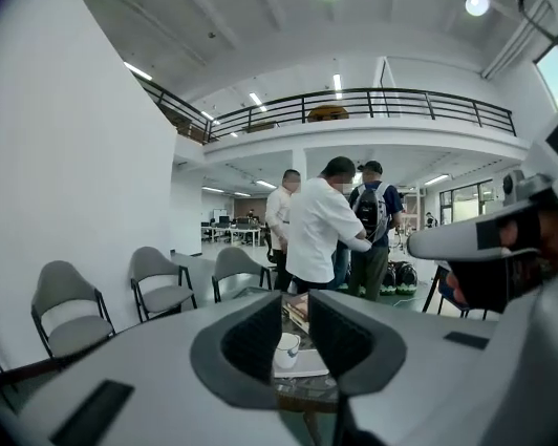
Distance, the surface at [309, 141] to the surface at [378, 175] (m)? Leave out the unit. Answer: 1.52
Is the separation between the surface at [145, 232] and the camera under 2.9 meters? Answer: yes
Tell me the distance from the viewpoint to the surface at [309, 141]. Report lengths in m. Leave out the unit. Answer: 2.52
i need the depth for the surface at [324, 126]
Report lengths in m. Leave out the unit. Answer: 2.33
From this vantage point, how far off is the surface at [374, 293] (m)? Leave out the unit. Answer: 1.38
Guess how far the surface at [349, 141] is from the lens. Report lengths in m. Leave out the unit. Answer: 2.28
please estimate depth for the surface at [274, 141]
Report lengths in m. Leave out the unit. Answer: 2.76
